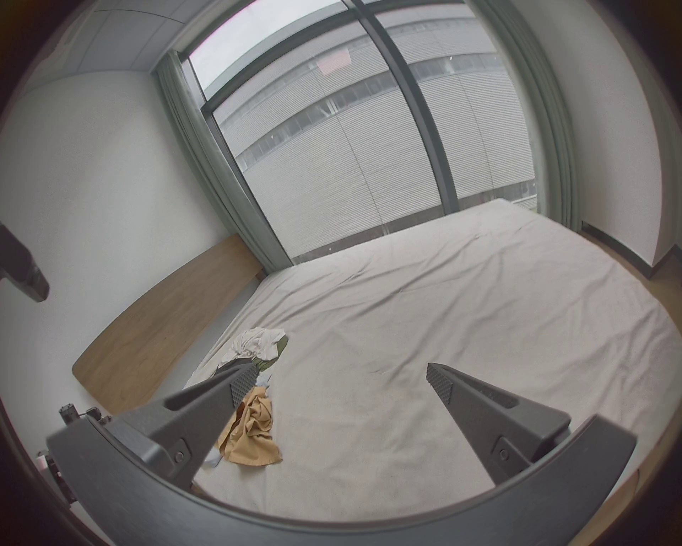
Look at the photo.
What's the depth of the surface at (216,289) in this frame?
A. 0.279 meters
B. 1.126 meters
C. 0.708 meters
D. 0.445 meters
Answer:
B
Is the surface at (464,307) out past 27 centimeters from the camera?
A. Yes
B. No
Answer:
A
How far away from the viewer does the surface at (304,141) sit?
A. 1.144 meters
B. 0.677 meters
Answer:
A
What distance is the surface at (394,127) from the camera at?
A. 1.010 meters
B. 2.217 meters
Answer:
A
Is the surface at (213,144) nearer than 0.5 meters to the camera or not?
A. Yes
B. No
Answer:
B
